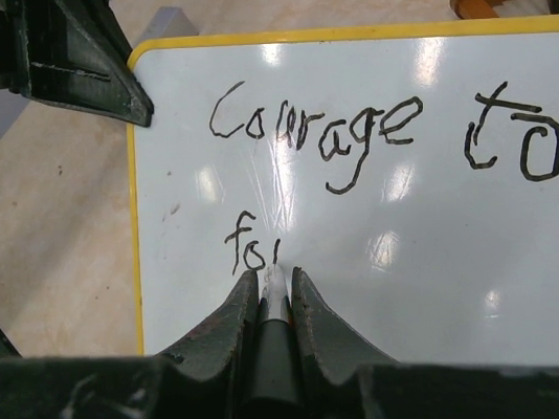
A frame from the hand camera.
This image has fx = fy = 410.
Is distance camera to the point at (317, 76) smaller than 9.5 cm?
no
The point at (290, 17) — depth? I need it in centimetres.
about 50.2 cm
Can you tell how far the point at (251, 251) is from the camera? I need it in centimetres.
about 24.0 cm
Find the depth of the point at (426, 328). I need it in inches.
about 7.4 in
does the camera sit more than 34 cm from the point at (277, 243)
no
